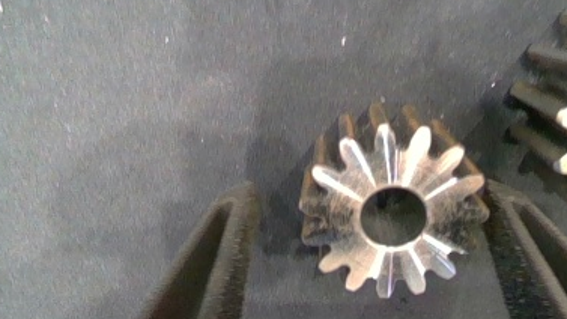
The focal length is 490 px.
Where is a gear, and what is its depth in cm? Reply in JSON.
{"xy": [394, 212], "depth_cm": 11.3}
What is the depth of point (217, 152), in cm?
12.9
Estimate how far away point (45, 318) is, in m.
0.153
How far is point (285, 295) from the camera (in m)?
0.147
